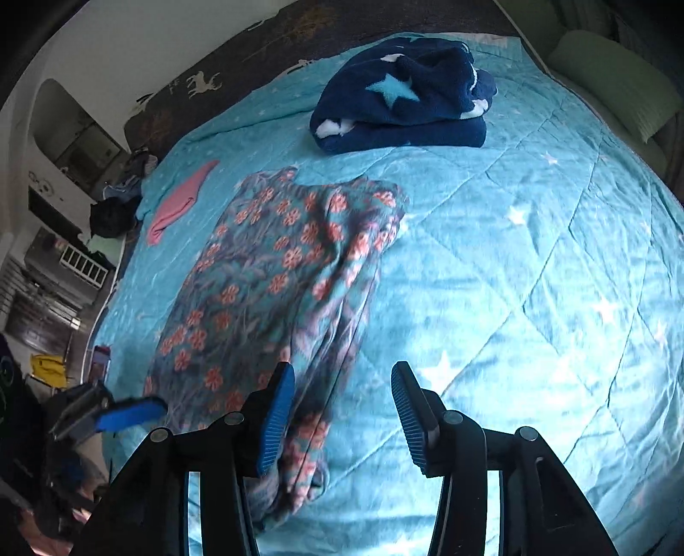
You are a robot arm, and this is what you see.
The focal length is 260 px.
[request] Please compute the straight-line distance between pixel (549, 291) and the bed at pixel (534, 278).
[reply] 0.6 in
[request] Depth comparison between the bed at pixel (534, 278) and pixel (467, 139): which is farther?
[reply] pixel (467, 139)
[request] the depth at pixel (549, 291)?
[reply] 5.6 in
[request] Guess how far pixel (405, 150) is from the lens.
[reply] 9.9 in
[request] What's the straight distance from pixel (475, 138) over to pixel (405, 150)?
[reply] 3.1 in
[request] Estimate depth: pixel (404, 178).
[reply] 9.0 in
